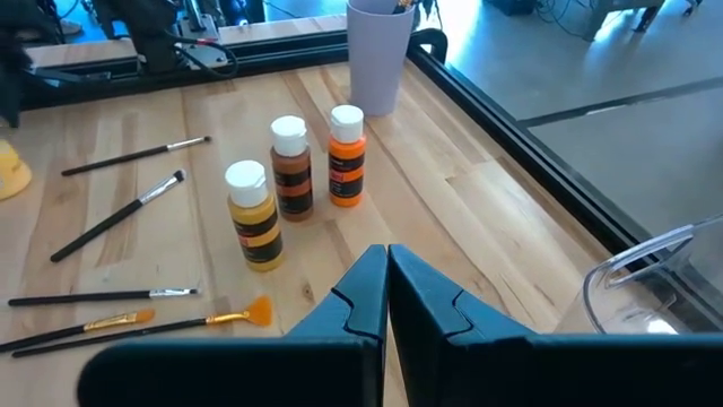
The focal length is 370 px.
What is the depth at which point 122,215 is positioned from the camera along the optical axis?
342 millimetres

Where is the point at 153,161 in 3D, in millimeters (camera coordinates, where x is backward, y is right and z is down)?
(-401, -227, -42)

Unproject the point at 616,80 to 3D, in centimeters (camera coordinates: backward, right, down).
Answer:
(-234.0, 165.9, -76.7)

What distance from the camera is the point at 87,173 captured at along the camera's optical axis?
0.38 m

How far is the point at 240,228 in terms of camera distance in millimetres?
273

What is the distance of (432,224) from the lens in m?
0.36

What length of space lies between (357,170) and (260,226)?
0.353 ft

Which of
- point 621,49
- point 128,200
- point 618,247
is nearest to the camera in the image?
point 618,247

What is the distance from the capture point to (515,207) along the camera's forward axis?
14.84 inches

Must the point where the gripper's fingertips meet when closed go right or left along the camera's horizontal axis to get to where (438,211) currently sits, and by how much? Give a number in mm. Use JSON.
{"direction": "right", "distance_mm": 69}

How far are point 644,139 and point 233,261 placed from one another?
7.532ft

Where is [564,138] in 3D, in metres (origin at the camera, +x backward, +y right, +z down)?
(-1.888, 1.063, -0.317)

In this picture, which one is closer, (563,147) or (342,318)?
(342,318)

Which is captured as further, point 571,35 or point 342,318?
point 571,35

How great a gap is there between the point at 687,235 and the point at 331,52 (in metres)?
0.49

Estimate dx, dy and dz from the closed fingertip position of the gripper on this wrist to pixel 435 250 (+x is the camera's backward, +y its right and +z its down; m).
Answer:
(-0.226, 0.059, 0.028)

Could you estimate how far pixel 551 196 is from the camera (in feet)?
1.28

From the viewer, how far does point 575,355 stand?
3.4 centimetres

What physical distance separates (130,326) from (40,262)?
111mm

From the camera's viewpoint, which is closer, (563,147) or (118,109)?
(118,109)

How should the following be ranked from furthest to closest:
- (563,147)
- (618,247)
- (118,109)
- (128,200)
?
1. (563,147)
2. (118,109)
3. (128,200)
4. (618,247)

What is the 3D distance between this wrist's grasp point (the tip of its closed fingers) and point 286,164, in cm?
21.0

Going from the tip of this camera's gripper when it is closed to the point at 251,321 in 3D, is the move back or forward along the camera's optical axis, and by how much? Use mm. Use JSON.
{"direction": "forward", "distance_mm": 170}

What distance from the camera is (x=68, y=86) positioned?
17.98 inches

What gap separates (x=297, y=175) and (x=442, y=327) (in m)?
0.26

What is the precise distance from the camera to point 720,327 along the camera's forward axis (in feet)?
0.91

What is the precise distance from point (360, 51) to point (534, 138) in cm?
170.6
